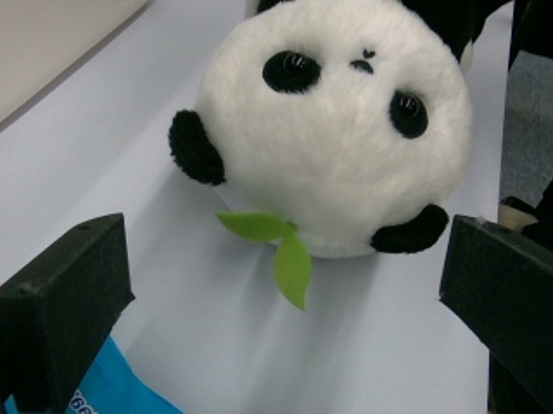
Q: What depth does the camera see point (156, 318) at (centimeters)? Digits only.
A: 19.0
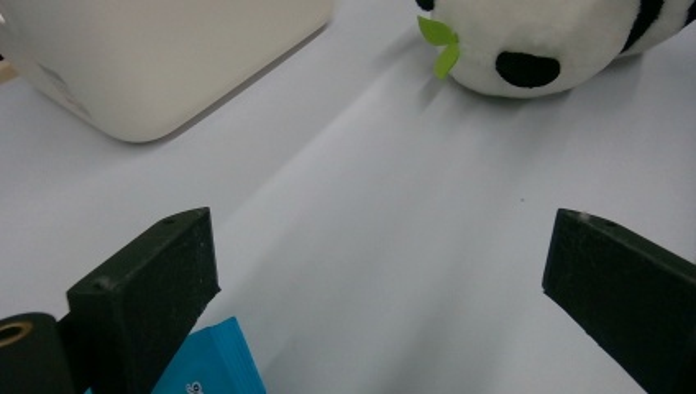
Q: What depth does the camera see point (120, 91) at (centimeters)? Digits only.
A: 21.4
